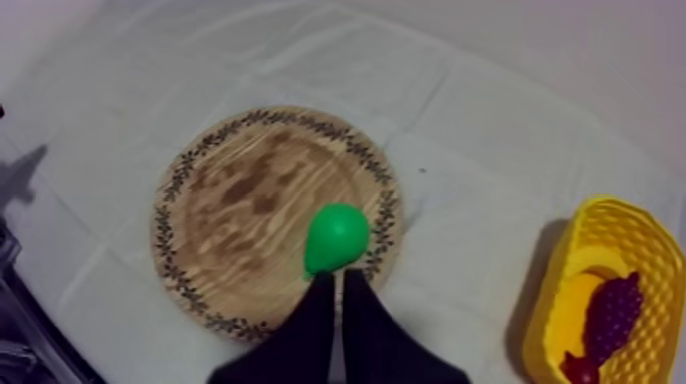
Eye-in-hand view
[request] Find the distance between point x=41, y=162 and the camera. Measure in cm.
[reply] 48.5 cm
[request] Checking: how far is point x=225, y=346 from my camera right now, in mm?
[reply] 388 mm
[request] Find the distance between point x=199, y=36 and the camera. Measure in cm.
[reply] 59.8 cm
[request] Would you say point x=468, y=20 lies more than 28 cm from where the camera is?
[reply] yes
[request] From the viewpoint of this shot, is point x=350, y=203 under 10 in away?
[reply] no
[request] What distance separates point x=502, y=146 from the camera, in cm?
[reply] 51.1 cm
